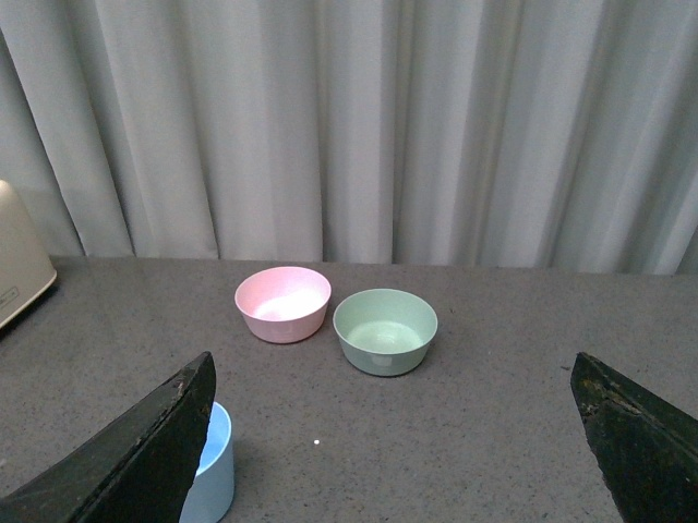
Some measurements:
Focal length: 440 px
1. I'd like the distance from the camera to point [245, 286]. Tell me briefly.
From where the picture was taken, point [245, 286] is about 56.2 centimeters away.
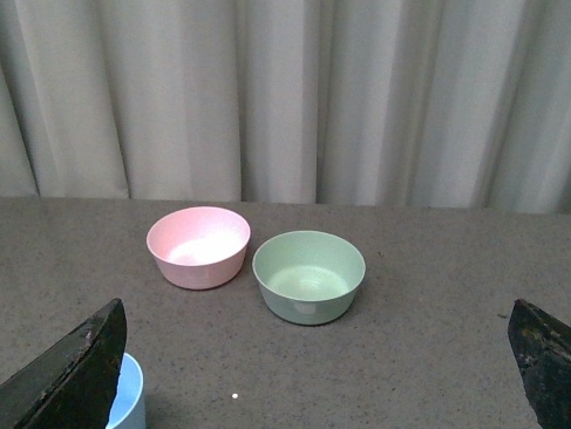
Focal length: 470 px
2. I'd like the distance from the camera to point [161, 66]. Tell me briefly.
From where the picture was taken, point [161, 66] is about 60.4 centimeters away.
